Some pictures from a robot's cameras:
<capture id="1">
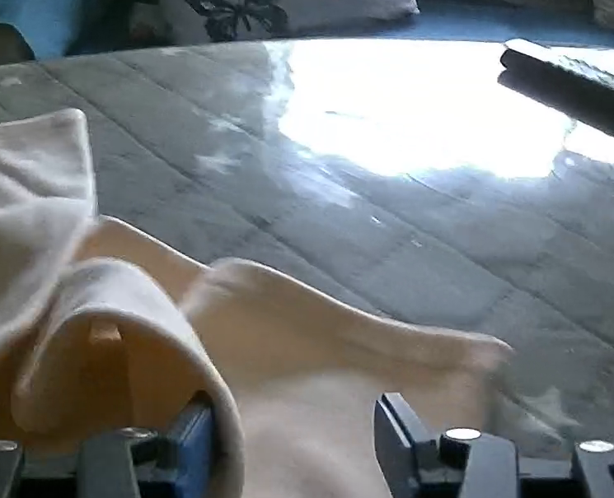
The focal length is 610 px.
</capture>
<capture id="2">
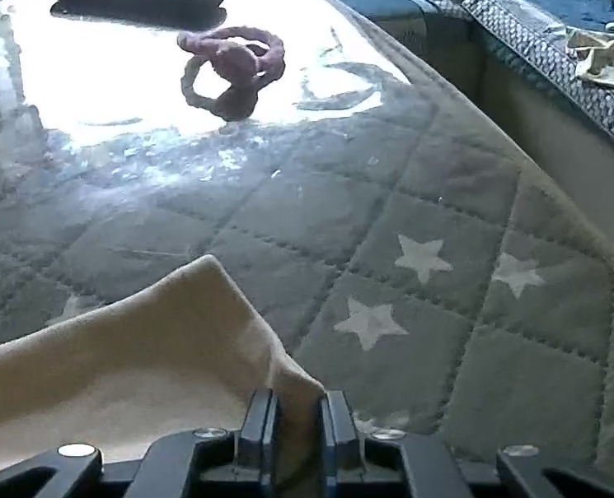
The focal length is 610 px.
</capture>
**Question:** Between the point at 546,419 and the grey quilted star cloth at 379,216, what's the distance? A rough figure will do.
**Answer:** About 11 cm.

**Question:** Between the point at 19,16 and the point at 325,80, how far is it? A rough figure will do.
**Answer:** 29 cm or so.

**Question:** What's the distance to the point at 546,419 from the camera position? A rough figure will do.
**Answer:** Maybe 18 cm.

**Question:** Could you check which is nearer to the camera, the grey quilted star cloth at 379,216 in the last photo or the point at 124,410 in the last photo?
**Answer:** The point at 124,410 in the last photo is in front.

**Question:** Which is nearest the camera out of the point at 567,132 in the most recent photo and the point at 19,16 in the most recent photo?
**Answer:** Closer: the point at 19,16 in the most recent photo

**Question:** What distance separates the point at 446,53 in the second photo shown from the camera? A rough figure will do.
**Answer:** Depth: 144 cm.

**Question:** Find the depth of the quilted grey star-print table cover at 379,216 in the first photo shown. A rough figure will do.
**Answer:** 30 cm or so.

